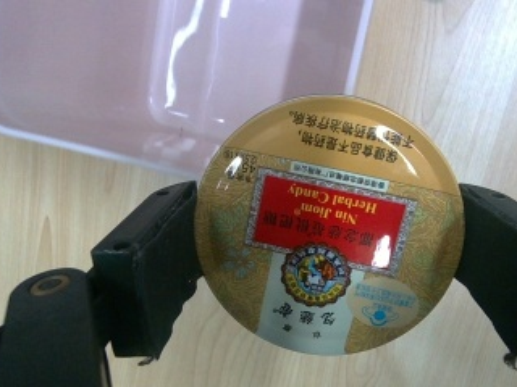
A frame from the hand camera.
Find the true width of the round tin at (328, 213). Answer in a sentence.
The width of the round tin at (328, 213) is 0.068 m.
